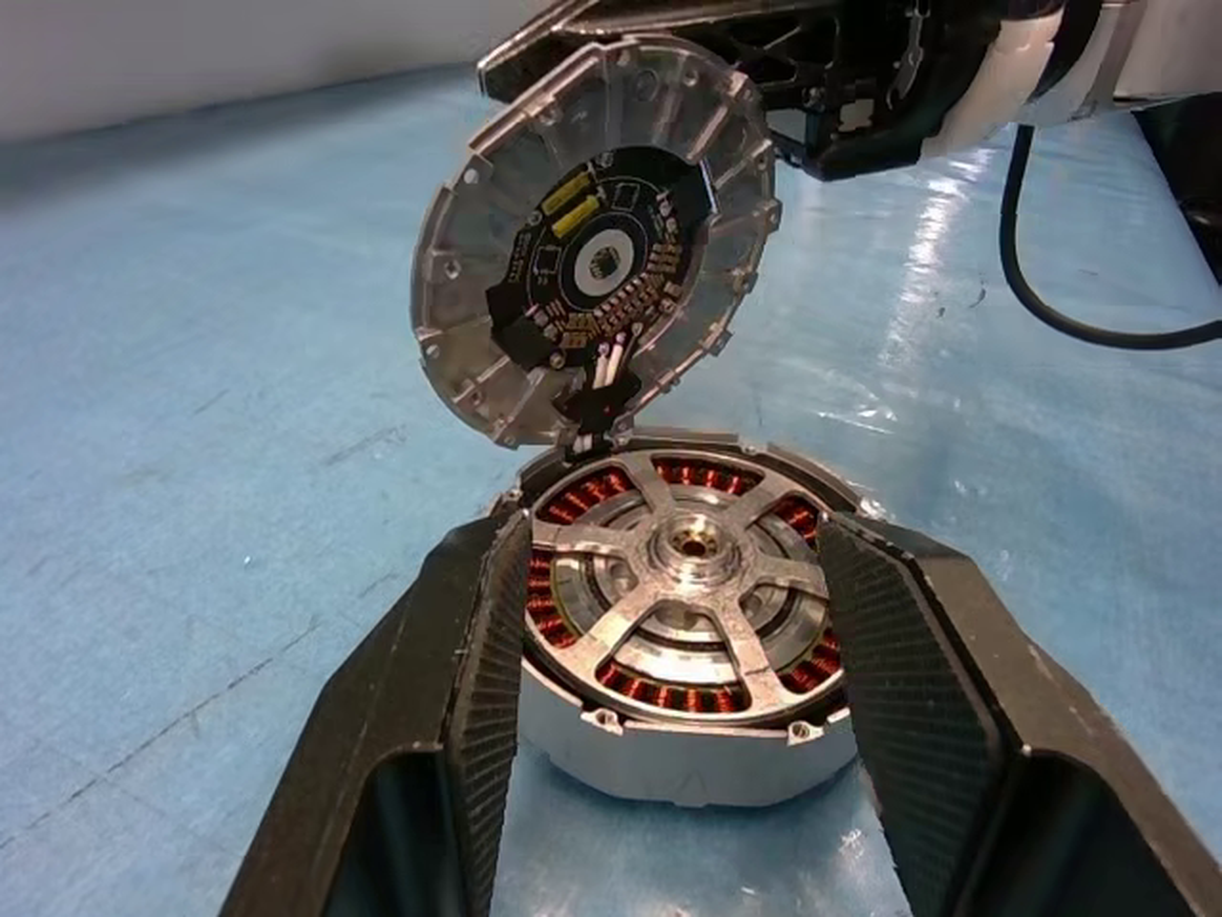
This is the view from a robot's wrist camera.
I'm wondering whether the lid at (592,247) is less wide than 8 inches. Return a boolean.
True

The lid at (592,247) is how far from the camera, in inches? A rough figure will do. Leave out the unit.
6

